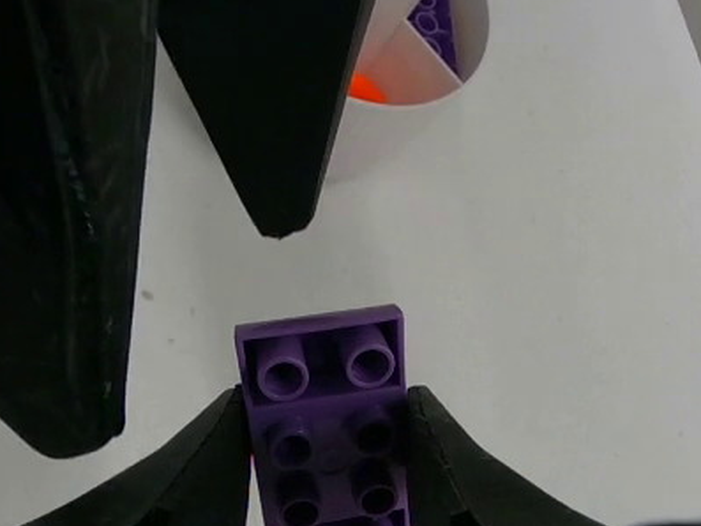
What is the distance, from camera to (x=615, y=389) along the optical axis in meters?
0.44

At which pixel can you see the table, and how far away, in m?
(599, 329), 0.449 m

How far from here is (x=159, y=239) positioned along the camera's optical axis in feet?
1.14

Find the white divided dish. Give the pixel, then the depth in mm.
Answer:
[408,126], 334 mm

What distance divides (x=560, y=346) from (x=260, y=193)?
0.31 m

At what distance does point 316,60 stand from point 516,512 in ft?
0.34

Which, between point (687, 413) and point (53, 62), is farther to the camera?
point (687, 413)

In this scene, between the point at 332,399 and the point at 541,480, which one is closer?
the point at 332,399

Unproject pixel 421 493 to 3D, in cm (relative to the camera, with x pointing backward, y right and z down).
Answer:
(-10.4, 1.1, 3.5)

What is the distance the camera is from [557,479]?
0.40 m

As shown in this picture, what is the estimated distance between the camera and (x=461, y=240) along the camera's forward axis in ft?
1.40

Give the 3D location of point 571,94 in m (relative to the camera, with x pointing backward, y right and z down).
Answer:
(-0.516, 0.161, -0.122)

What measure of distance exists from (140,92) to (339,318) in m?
0.07

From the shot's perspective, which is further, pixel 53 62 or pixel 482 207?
pixel 482 207

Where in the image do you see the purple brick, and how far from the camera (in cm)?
(325,364), 13.3 cm

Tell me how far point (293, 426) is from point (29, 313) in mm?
60

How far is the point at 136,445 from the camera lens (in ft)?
1.01

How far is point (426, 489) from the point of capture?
9.8 cm

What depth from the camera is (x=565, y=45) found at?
1.747 ft

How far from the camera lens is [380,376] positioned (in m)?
0.13
